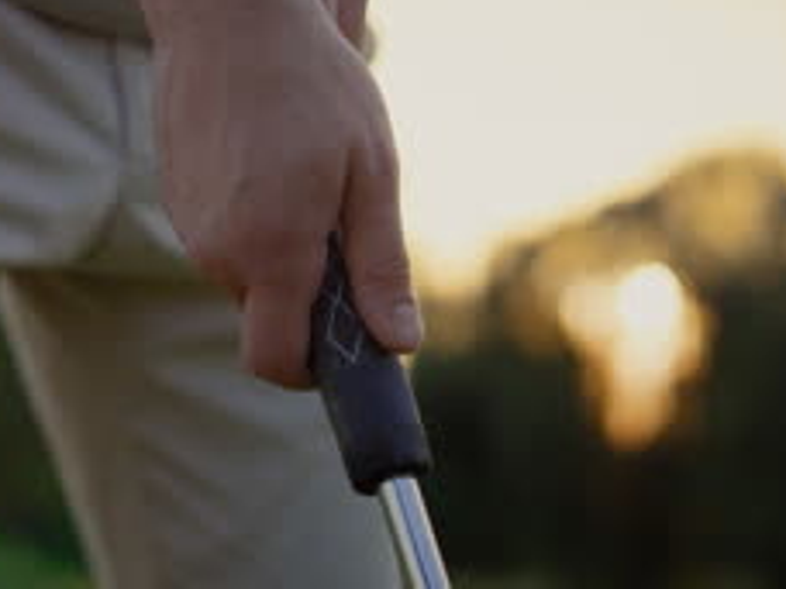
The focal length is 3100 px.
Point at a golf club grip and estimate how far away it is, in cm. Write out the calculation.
Location: (363, 387)
Edges: (329, 239), (394, 477)
Size in the image = sqrt((394 - 329)^2 + (477 - 239)^2) = 247 px
True size: about 8.5 cm
Depth = focal length * true size / size in the image = 3100 * 8.5 / 247 = 106.7 cm
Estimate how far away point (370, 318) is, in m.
1.055
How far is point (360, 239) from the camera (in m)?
1.044
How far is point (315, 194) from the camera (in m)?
1.028
